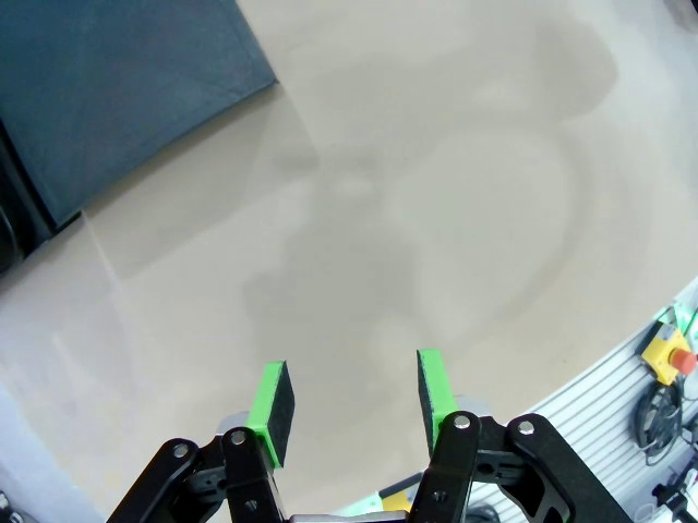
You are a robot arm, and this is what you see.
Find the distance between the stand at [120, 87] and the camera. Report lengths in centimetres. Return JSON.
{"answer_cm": 23.7}
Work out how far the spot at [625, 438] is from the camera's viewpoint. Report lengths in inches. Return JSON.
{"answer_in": 22.6}
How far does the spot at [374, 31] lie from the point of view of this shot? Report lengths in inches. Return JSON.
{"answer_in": 12.3}
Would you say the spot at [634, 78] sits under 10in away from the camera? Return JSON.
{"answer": false}
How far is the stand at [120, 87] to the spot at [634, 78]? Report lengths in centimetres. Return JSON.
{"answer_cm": 51.1}
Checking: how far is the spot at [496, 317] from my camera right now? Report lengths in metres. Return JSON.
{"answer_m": 0.363}
